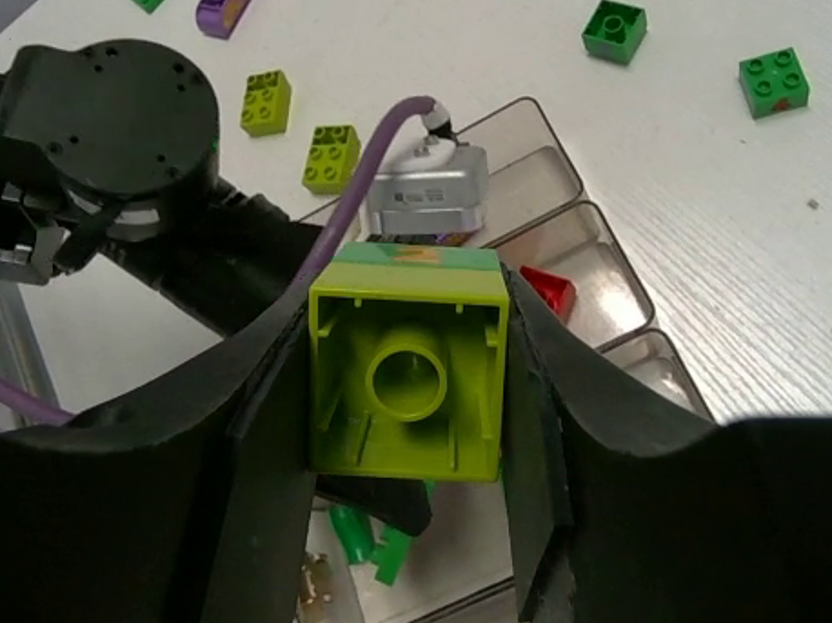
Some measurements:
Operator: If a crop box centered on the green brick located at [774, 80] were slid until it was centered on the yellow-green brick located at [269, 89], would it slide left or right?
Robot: Left.
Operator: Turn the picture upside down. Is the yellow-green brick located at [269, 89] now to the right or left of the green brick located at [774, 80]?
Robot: Right.
